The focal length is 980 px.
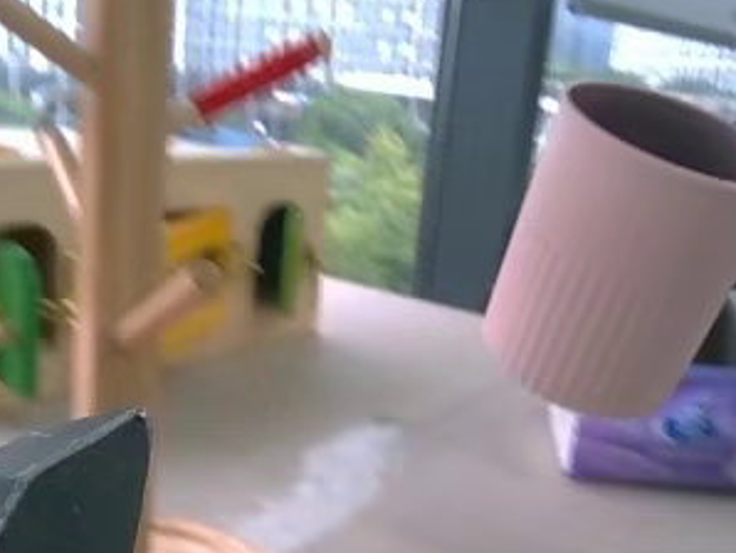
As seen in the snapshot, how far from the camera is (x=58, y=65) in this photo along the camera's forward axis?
0.879ft

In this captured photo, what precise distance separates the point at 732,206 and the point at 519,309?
82 millimetres

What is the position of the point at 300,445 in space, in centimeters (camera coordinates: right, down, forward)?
(-3.5, 8.8, 50.0)

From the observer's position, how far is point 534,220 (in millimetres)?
341

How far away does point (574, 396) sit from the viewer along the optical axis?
13.64 inches

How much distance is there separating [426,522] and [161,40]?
9.73 inches

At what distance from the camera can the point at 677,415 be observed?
0.48m

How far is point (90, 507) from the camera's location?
3.25 inches

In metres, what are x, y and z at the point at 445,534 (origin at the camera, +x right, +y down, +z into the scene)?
(0.034, 0.114, 0.418)

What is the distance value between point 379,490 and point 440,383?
0.562 feet

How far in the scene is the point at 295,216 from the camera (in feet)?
2.12

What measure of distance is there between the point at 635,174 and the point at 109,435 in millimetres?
251

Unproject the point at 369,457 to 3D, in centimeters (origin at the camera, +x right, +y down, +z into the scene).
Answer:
(0.1, 9.4, 49.5)

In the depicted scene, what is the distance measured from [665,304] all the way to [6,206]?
12.37 inches

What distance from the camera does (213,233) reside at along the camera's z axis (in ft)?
1.93

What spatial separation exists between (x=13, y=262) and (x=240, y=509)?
0.523 feet

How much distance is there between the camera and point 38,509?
0.238 ft

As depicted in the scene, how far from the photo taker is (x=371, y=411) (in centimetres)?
55.9
